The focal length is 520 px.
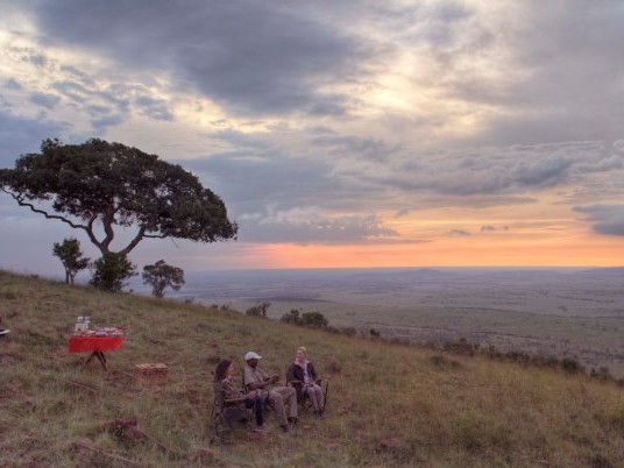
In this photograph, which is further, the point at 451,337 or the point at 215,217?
the point at 451,337

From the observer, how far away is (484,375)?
46.7 ft

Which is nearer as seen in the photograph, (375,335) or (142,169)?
(375,335)

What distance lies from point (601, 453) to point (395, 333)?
3441cm

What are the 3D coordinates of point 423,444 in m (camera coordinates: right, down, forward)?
(1.82, 3.43, 8.26)

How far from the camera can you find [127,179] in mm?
27046

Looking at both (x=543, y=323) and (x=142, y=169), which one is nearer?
(x=142, y=169)

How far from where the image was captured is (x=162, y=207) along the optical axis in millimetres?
27082

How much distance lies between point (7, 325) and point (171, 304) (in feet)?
33.2

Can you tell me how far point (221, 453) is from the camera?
7040 mm

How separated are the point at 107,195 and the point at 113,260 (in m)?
4.05

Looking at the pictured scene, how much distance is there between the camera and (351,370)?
13.6 metres

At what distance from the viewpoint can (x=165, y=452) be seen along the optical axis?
6639 millimetres

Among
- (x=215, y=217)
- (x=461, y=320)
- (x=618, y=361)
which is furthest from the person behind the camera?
(x=461, y=320)

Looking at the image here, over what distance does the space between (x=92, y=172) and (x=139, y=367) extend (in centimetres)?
1807

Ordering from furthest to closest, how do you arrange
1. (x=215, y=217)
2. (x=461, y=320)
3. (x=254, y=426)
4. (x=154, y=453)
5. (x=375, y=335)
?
(x=461, y=320), (x=215, y=217), (x=375, y=335), (x=254, y=426), (x=154, y=453)

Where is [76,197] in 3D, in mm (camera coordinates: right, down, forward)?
(-11578, -1809, 27061)

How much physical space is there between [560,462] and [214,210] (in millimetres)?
22566

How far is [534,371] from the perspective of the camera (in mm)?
16132

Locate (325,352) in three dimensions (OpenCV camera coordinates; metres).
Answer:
(0.45, 3.66, 16.02)

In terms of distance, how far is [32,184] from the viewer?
2614 centimetres

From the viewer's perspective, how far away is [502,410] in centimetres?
1019

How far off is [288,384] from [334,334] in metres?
12.6
